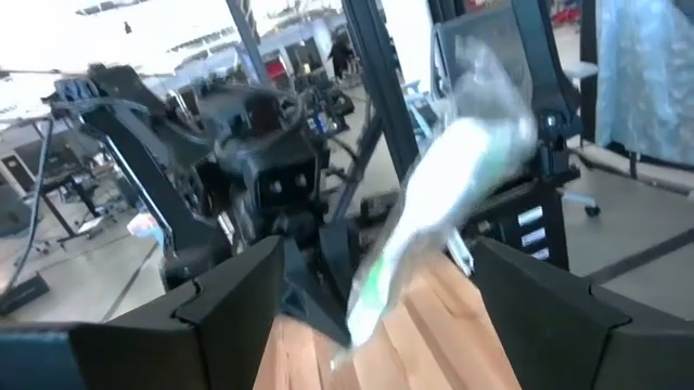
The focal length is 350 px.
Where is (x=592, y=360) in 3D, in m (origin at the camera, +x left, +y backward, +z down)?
(-0.044, -0.062, 0.029)

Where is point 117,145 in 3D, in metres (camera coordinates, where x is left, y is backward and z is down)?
(0.298, -0.448, -0.067)

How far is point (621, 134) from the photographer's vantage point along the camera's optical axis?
2240 mm

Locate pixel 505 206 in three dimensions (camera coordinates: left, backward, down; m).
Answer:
(-0.264, -0.592, 0.014)

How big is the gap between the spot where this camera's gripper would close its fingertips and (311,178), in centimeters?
14.9

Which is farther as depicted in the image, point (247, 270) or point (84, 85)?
point (84, 85)

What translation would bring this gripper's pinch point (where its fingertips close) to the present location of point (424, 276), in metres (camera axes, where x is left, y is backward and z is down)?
(-0.102, -0.414, 0.098)

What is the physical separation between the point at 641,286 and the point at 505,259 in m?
1.815

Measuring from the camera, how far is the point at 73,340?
0.114 ft

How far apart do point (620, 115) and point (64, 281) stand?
5.252m

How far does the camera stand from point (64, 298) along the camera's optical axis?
10.829 feet

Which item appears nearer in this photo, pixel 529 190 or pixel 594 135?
pixel 529 190

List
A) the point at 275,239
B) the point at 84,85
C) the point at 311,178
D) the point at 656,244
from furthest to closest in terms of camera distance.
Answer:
the point at 656,244 → the point at 84,85 → the point at 311,178 → the point at 275,239

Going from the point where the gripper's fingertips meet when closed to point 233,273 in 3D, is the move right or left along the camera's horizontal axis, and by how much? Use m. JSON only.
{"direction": "left", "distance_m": 0.036}

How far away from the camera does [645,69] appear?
1927 mm

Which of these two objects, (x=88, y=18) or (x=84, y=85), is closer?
(x=84, y=85)

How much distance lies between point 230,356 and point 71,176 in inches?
234.90

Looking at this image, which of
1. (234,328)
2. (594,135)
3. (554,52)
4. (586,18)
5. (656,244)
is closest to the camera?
(234,328)

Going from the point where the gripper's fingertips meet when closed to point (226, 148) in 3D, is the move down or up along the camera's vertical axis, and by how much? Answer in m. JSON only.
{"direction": "up", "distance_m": 0.056}

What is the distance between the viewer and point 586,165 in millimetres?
2495

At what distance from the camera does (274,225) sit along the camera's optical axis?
0.832 ft

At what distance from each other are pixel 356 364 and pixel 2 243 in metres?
5.927

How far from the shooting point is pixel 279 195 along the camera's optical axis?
0.806 feet

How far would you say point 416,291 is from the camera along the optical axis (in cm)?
49.9

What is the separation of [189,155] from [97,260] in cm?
462.1

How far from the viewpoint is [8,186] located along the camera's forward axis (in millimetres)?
4478

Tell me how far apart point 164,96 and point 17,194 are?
5.812 m
